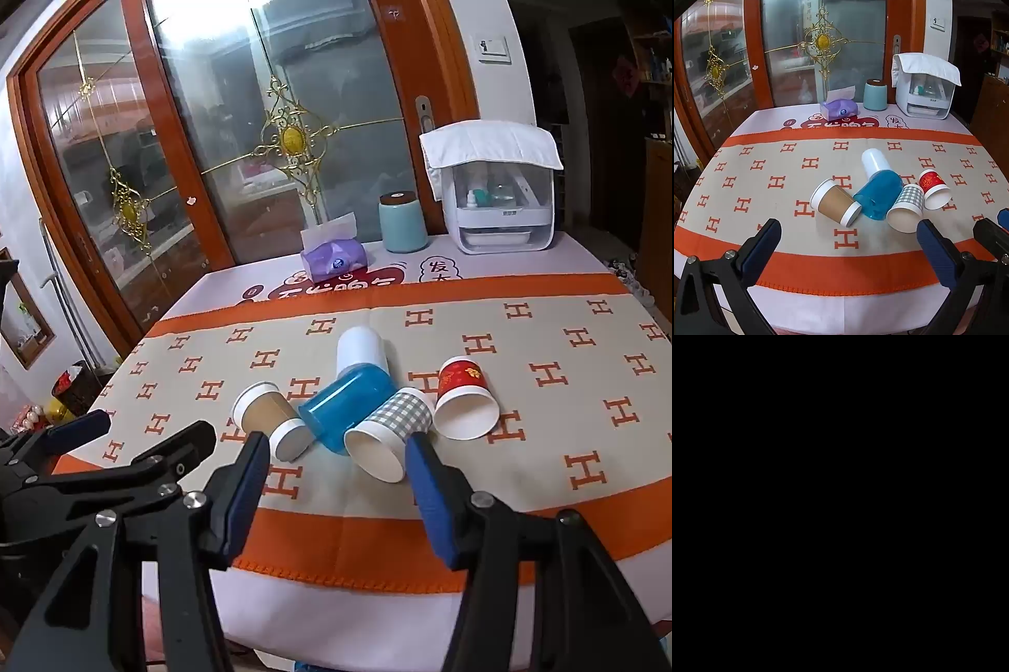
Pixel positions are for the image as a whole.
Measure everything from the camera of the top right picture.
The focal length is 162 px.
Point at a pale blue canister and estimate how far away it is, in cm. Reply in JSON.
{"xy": [875, 95], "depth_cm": 64.5}
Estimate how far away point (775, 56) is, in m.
0.592
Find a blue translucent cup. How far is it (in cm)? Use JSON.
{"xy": [879, 197], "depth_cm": 30.2}
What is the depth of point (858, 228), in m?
0.318
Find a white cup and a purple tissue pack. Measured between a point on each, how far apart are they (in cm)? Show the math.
White cup: at (875, 160), depth ≈ 37.9 cm
Purple tissue pack: at (839, 110), depth ≈ 61.1 cm
Gap across the image ≈ 24.7 cm
Depth gap = 61.1 - 37.9 = 23.2 cm
Straight-line distance = √(gap across the image² + depth gap²) = √(24.7² + 23.2²) = 33.9 cm
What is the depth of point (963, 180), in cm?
40.3
